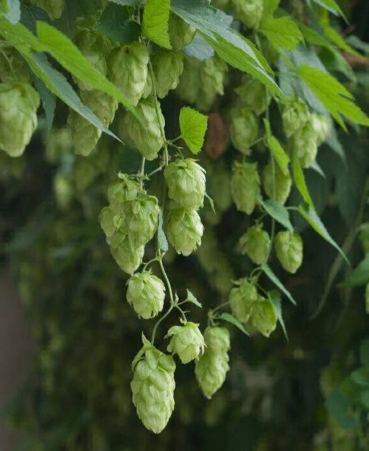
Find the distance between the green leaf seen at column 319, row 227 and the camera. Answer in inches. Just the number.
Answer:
25.7
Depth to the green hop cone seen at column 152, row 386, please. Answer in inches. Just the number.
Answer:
21.4
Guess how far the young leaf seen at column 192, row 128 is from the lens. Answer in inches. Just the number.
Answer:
22.5
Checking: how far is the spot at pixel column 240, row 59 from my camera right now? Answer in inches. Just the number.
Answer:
21.4
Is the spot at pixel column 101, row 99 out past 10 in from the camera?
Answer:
Yep.
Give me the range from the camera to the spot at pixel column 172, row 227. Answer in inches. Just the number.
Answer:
22.0
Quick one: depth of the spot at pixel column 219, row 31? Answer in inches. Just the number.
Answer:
20.9
